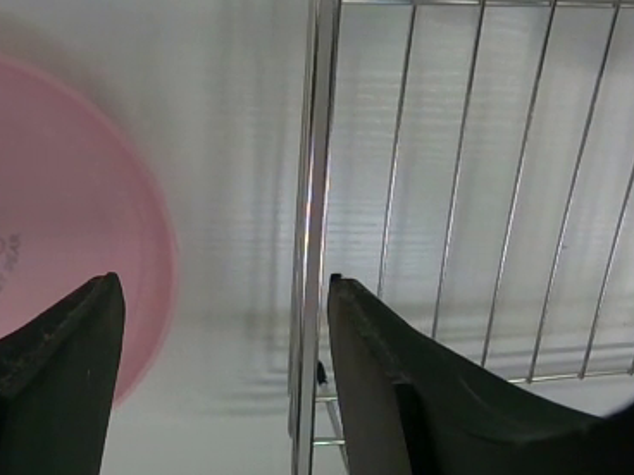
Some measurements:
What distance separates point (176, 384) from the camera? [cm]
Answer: 34.3 centimeters.
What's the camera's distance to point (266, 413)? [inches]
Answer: 14.3 inches.
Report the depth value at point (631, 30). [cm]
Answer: 31.9 centimeters.
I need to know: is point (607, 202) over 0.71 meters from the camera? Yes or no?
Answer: No.
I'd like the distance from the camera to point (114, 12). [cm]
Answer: 26.0 centimeters.
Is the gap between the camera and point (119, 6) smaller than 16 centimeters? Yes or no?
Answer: No.
